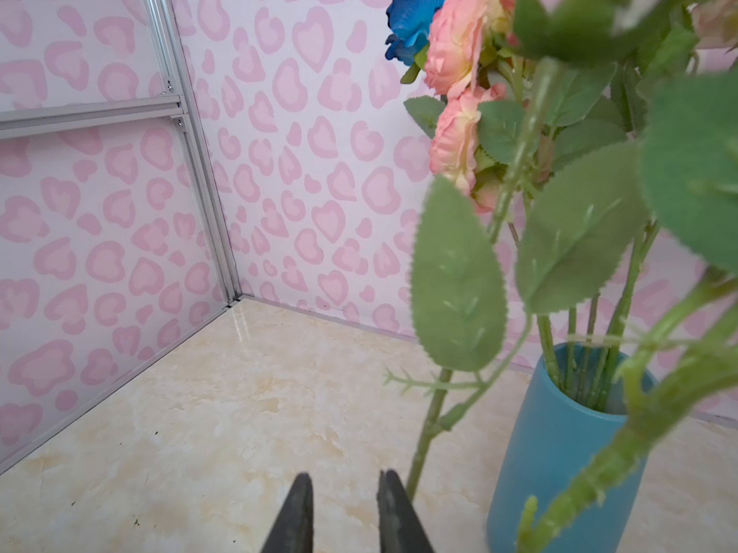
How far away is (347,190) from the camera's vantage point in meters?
0.616

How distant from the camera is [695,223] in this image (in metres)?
0.070

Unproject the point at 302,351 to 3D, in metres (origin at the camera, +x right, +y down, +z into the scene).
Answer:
(-0.123, 0.128, 0.625)

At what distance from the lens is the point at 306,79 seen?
56.9cm

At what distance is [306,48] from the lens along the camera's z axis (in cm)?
55.0

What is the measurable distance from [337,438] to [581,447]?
0.315 meters

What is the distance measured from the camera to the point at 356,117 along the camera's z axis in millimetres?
561

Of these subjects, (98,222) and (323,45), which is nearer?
(323,45)

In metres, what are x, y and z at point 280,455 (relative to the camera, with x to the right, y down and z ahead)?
(-0.118, 0.221, 0.445)

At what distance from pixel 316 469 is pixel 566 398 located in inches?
12.41

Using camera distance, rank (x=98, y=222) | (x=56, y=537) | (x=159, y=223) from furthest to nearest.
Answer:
1. (x=159, y=223)
2. (x=98, y=222)
3. (x=56, y=537)

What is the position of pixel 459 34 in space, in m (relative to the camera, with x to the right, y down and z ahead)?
(0.051, -0.129, 0.210)

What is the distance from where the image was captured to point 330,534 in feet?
1.187

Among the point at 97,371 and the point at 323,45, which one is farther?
the point at 97,371

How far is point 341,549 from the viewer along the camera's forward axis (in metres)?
0.349

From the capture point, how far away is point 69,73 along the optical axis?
1.697 ft

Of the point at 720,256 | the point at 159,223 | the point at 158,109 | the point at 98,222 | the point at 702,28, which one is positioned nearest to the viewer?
the point at 720,256

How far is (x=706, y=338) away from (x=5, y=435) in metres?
0.794

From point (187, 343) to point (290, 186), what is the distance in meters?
0.350

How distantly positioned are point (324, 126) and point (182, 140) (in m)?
0.320

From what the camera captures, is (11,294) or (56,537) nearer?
(56,537)

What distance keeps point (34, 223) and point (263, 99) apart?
40.5 centimetres

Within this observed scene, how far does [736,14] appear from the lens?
0.246 meters
